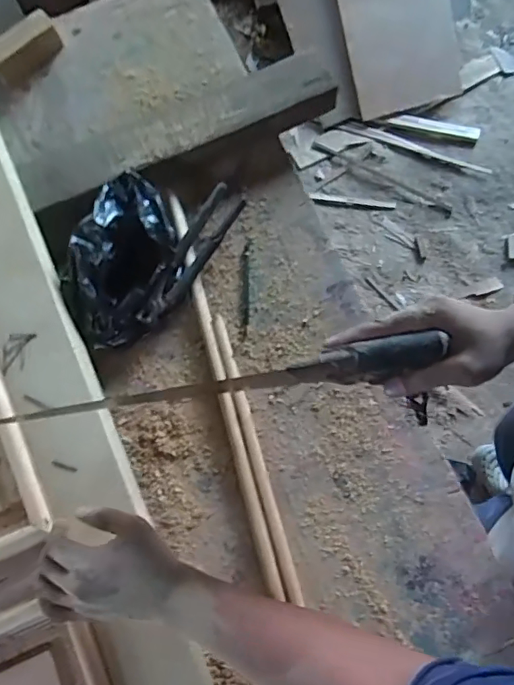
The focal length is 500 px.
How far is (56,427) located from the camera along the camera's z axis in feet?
1.98

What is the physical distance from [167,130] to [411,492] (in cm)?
59.7

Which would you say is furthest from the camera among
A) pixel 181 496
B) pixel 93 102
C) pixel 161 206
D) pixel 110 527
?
pixel 93 102

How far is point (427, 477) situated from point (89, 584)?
418 millimetres

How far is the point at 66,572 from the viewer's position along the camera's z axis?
0.47 meters

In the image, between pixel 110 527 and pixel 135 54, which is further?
pixel 135 54

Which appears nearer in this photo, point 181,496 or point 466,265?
point 181,496

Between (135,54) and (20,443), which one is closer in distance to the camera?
(20,443)

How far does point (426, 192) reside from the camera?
1.71 m

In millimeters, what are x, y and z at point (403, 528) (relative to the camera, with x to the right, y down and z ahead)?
(189, 242, 602)

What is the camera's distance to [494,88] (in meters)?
1.81

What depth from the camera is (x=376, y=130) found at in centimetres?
178.1

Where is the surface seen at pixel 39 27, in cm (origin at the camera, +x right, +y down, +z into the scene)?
(-31.0, -44.7, 86.8)

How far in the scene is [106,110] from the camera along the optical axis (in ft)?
2.80

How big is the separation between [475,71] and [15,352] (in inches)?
72.30

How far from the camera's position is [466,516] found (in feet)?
1.97

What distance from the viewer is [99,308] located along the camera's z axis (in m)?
0.69

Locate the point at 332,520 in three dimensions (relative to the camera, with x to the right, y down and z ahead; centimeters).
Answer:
(9.9, 23.5, 61.8)

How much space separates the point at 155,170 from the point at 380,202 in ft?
3.68

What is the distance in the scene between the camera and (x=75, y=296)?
666 millimetres

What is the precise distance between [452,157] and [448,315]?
1.52 metres

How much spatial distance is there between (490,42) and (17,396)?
1.99 metres

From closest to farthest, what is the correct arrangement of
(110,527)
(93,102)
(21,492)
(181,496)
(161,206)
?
(110,527) → (21,492) → (181,496) → (161,206) → (93,102)
